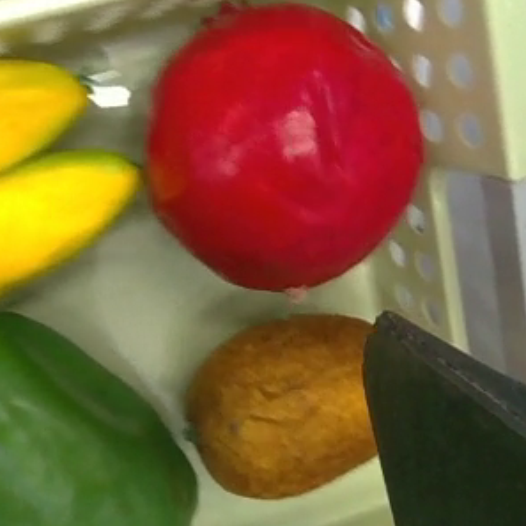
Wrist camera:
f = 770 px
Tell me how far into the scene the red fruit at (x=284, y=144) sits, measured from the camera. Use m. Looks like 0.182 m.
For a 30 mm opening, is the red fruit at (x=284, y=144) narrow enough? No
